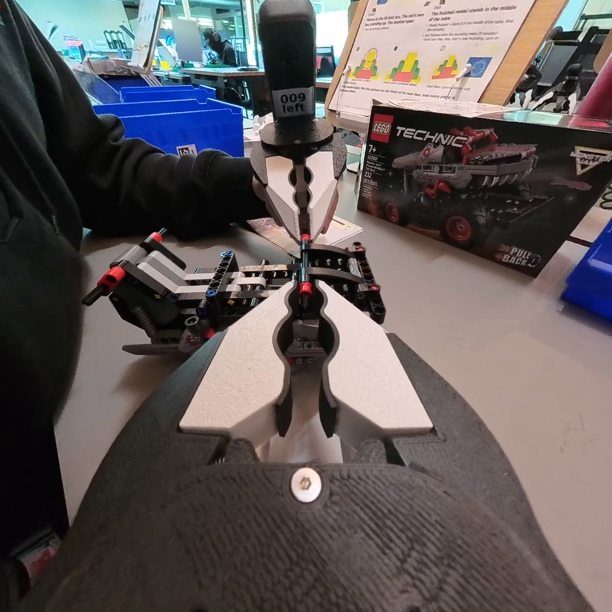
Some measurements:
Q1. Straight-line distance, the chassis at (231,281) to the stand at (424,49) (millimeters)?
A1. The distance is about 506mm.

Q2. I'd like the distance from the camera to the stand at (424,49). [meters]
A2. 0.403m, roughly.

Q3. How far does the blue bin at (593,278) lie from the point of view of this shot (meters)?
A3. It's roughly 0.236m from the lens.

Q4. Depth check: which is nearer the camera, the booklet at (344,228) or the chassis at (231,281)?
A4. The chassis is closest.

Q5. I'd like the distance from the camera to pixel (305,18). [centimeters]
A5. The camera is 18.7cm from pixel (305,18).

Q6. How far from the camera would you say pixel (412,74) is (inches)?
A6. Depth: 16.4in.

